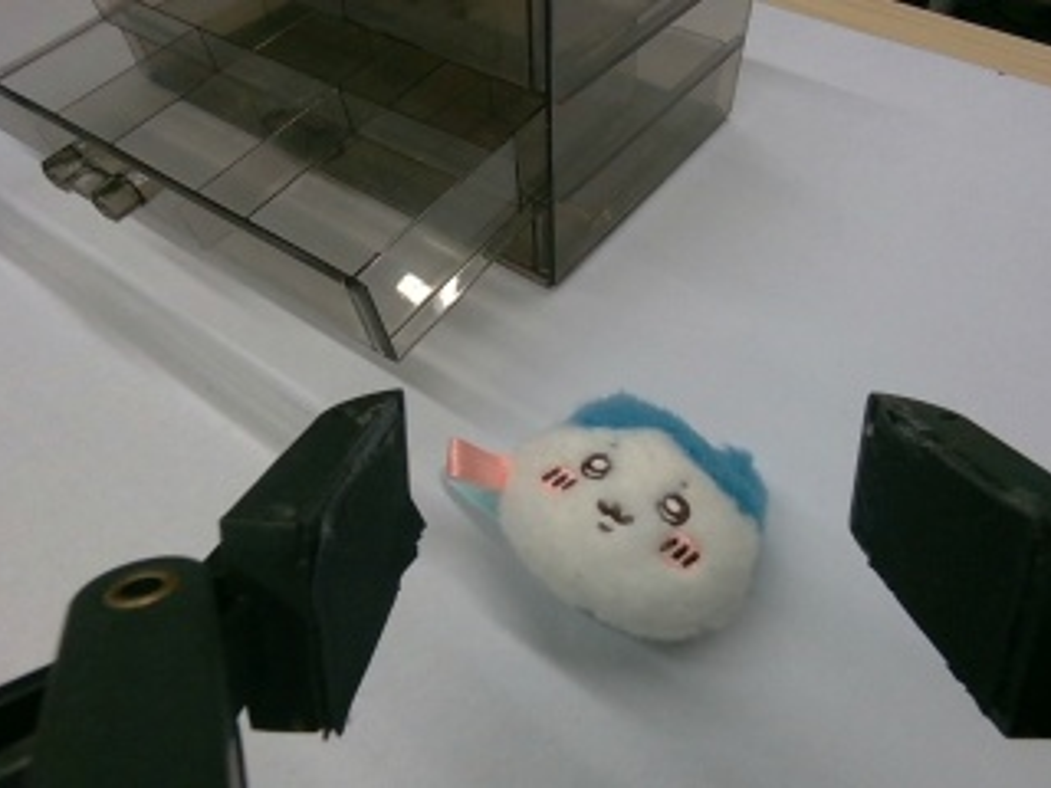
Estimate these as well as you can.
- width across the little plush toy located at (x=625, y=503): 65 millimeters
